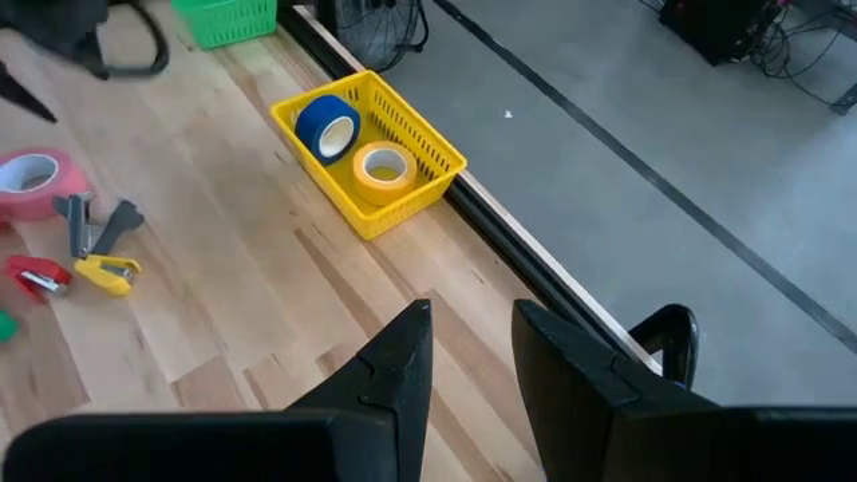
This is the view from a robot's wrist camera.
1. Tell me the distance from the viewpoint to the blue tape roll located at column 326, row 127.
38.6 cm
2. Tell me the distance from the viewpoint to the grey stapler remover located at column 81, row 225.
33.9 cm
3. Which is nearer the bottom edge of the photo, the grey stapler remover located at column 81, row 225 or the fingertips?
the fingertips
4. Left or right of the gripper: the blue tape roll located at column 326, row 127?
left
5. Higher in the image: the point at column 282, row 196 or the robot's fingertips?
the point at column 282, row 196
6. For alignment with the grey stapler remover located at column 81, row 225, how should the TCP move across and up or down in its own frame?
29.4 cm left, then 5.1 cm down
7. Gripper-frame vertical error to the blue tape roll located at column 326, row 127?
1.5 cm up
